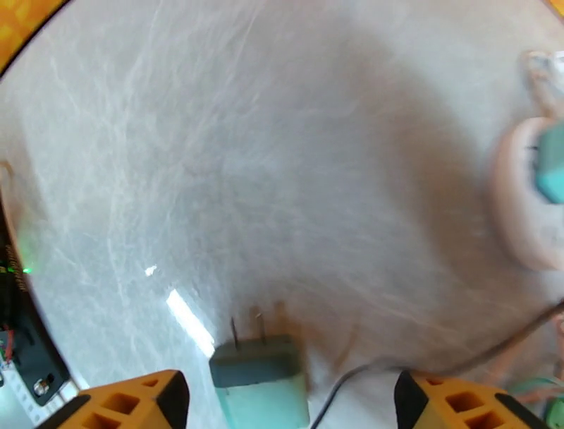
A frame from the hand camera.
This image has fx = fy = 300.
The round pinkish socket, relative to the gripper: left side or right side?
To bring the tool in line with the round pinkish socket, nudge it right.

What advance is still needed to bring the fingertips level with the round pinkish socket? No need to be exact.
In the gripper's forward direction, the gap from the tips to the round pinkish socket measures 6 centimetres.

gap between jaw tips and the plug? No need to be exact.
The plug is located 5 centimetres from the end effector's fingertips.

